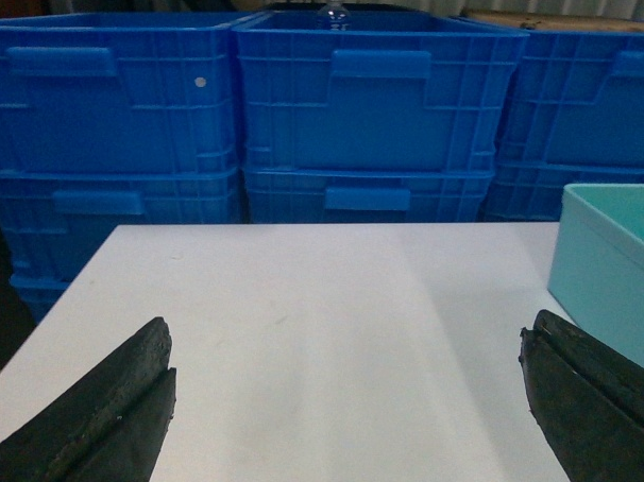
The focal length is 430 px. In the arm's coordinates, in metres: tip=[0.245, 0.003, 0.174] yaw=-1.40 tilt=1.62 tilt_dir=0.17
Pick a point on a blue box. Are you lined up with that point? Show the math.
Blue box: pixel (602, 259)
Going straight down, the gripper lands: below the picture
Offset right in the picture ≈ 0.211 m
Offset up in the picture ≈ 0.201 m
Picture right, in the arm's axes = (cos(yaw), sin(yaw)) = (cos(-1.40), sin(-1.40)) = (0.170, -0.985)
Picture up, in the arm's axes = (-sin(yaw), cos(yaw)) = (0.985, 0.170)
Move = offset right × picture right + offset up × picture up = 0.211 × (0.170, -0.985) + 0.201 × (0.985, 0.170) = (0.234, -0.174) m
New position = tip + move = (0.245, 0.003) + (0.234, -0.174) = (0.479, -0.171) m
Distance to move = √(0.234² + (-0.174)²) = 0.292 m
Lined up (within 0.02 m)? 0.292 ≥ 0.02, so no
